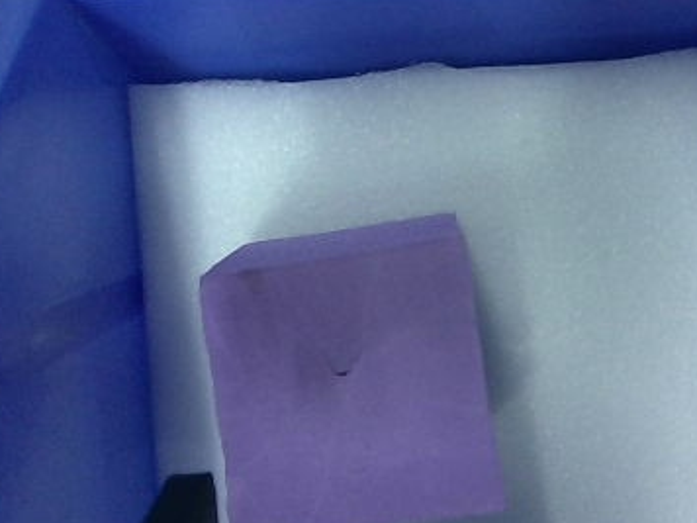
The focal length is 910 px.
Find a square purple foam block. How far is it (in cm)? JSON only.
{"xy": [341, 333], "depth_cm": 19.5}
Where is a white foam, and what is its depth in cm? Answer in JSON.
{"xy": [594, 181], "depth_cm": 25.1}
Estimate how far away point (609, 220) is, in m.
0.251
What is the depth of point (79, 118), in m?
0.223
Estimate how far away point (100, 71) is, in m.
0.236
